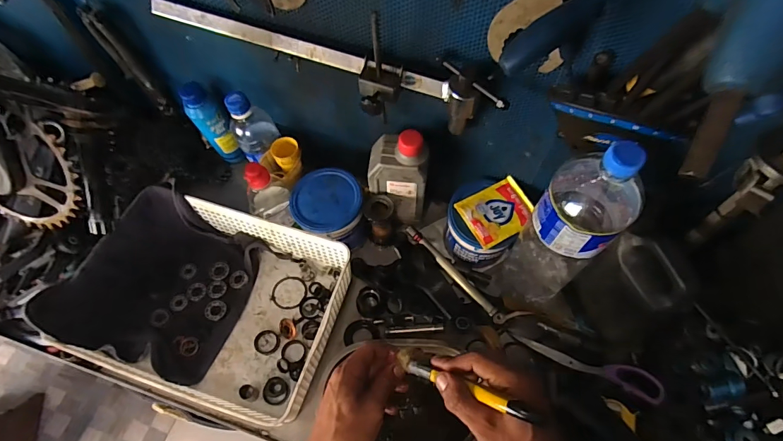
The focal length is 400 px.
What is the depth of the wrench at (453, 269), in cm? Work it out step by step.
Opposite edges: (406, 227), (503, 320)
Actual span parallel to the image plane ≈ 20.1 cm
Apparent span = √((503 - 406)² + (320 - 227)²) = 134 px
Depth = focal length × actual span / apparent span = 400 × 20.1 / 134 = 60.0 cm
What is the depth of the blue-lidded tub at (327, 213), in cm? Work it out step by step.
Opposite edges: (330, 167), (330, 239)
Actual span parallel to the image plane ≈ 10.8 cm
Apparent span = 239 - 167 = 72 px
Depth = focal length × actual span / apparent span = 400 × 10.8 / 72 = 60.0 cm
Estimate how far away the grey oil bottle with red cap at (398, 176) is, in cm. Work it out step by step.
Opposite edges: (412, 129), (402, 222)
Actual span parallel to the image plane ≈ 13.4 cm
Apparent span = √((412 - 402)² + (222 - 129)²) = 94 px
Depth = focal length × actual span / apparent span = 400 × 13.4 / 94 = 57.0 cm
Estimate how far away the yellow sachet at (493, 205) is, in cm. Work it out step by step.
Opposite edges: (467, 228), (526, 196)
Actual span parallel to the image plane ≈ 9.4 cm
Apparent span = √((526 - 467)² + (228 - 196)²) = 67 px
Depth = focal length × actual span / apparent span = 400 × 9.4 / 67 = 56.1 cm
